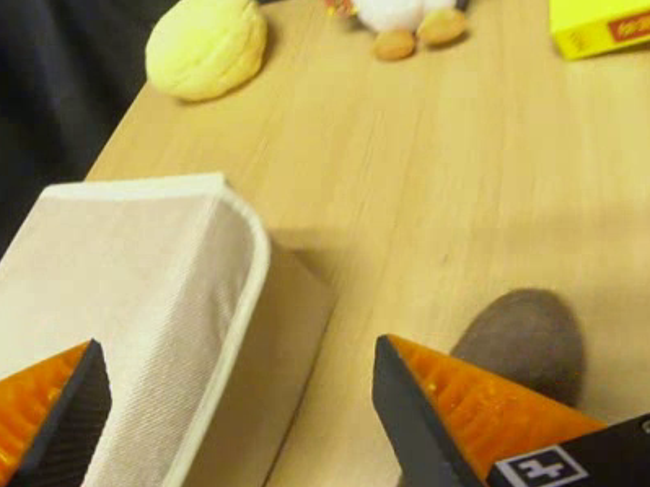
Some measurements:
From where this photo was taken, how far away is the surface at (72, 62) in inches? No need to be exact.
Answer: 37 inches
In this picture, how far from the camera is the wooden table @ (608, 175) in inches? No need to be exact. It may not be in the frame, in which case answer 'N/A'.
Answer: 15 inches
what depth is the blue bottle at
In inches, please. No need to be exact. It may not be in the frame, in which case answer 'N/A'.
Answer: N/A
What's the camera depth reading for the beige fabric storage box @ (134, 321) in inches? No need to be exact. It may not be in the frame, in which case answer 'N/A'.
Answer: 11 inches
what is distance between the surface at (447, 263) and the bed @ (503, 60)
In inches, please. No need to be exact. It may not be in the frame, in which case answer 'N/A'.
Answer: N/A
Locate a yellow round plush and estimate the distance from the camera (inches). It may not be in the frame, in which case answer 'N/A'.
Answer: (206, 43), 24 inches
